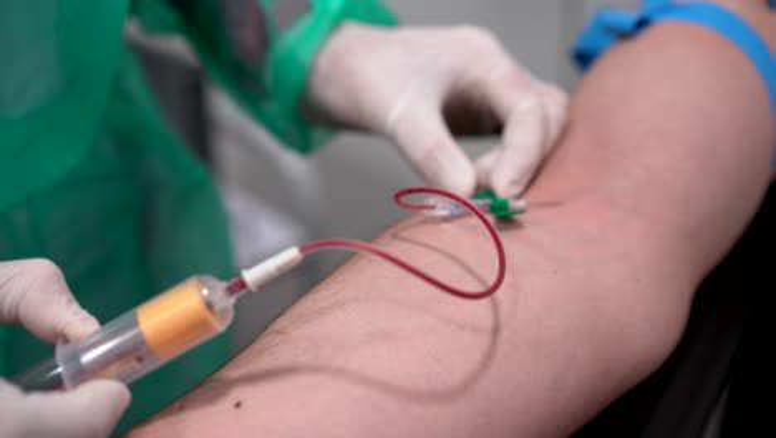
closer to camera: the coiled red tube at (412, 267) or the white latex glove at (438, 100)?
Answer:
coiled red tube
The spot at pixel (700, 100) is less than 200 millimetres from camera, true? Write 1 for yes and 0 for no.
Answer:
0
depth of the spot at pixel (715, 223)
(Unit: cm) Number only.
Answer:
39.1
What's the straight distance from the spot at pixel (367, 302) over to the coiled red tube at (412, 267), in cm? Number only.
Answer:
2.5
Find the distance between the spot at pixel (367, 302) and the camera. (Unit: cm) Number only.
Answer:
33.0
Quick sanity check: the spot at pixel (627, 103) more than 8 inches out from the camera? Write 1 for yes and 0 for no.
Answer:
1
